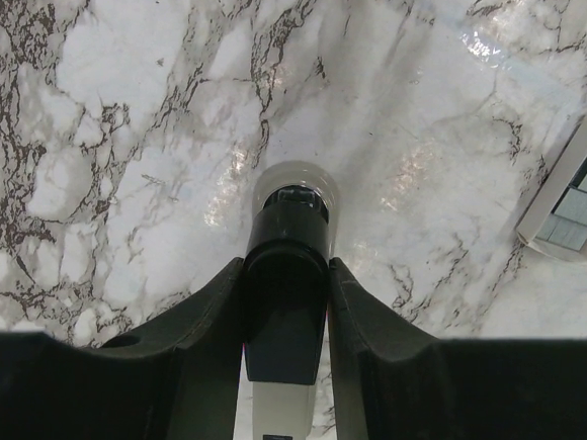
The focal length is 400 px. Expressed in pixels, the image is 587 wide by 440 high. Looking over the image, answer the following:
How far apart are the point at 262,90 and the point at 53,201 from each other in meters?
0.106

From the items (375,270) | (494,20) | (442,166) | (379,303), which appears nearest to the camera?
(379,303)

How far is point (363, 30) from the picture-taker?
146 mm

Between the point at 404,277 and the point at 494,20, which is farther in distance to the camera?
the point at 404,277

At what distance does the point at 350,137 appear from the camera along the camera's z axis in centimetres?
16.1

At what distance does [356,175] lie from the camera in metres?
0.167

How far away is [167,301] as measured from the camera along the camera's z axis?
0.196m

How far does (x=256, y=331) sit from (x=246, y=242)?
0.057m

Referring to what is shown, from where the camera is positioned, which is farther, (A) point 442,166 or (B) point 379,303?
(A) point 442,166

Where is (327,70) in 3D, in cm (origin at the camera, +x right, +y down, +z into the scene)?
(1.3, -5.8, 15.2)

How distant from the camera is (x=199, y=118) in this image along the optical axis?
0.528 ft

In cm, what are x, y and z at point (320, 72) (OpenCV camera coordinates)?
(1.0, -5.7, 15.2)

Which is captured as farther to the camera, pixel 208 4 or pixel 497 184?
pixel 497 184

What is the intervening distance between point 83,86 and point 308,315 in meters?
0.125

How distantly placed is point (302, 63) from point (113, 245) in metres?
0.117

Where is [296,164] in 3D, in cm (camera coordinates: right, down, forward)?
(0.1, -2.3, 16.7)

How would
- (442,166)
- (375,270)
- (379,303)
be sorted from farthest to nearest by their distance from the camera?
(375,270)
(442,166)
(379,303)

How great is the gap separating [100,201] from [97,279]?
0.041 m

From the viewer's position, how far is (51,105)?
16.2cm

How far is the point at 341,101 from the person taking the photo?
156mm

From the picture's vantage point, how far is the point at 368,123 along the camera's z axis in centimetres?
15.9

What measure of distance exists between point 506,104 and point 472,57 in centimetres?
2.4

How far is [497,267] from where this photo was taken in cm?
18.1
